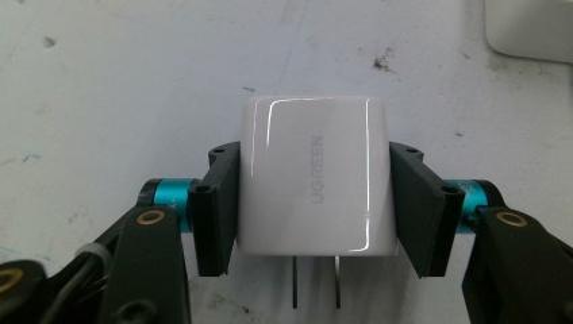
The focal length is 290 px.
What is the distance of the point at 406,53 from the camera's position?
128 millimetres

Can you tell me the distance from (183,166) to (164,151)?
0.035 ft

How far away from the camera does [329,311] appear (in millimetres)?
99

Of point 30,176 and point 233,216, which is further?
point 30,176

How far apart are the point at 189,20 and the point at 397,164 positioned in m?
0.118

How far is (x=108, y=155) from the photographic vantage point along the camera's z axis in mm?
119

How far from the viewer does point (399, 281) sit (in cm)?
10.1

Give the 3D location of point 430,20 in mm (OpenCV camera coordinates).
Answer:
(66, -64, 133)

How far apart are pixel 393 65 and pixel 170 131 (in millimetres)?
99

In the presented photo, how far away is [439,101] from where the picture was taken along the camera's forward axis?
4.74 inches

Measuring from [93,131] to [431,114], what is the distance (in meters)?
0.141

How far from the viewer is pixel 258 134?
0.081 metres

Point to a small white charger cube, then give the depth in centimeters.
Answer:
(314, 177), 7.5 centimeters

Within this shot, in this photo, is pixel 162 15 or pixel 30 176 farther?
pixel 162 15

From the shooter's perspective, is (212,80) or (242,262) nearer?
(242,262)

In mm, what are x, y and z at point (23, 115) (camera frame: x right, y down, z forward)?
(-115, -20, 127)

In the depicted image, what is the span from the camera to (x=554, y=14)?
10.3cm

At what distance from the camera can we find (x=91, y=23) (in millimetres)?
141
